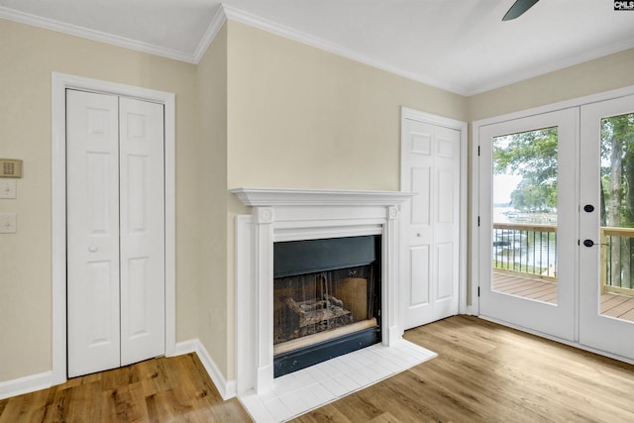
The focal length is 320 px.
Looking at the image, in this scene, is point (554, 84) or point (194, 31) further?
point (554, 84)

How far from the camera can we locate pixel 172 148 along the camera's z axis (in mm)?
2572

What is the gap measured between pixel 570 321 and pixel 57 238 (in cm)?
416

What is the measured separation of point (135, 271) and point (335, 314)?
1.62 m

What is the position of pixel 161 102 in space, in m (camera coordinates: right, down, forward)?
(-1.25, -0.88, 2.54)

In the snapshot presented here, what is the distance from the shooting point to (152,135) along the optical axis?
2.51 metres

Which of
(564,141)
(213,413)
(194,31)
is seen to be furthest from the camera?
(564,141)

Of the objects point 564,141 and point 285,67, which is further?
point 564,141

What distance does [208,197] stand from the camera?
2412mm

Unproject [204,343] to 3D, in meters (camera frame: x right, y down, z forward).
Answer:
(-0.89, 1.05, 2.51)

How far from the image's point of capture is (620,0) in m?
1.97

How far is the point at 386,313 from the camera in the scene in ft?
9.00

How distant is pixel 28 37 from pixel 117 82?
1.75 feet

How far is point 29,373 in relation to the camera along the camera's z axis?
212cm

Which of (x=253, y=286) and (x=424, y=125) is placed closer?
(x=253, y=286)

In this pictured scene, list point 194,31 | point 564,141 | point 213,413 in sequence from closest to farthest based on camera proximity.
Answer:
point 213,413
point 194,31
point 564,141

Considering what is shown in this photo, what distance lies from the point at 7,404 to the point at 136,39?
2.59m

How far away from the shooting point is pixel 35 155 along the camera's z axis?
212 centimetres

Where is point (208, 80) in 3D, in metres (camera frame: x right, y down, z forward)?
(-0.82, -0.99, 2.39)

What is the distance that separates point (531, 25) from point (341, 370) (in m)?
2.84

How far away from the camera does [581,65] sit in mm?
2727

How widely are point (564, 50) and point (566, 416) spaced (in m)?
2.71

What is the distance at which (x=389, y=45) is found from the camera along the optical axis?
2518 mm
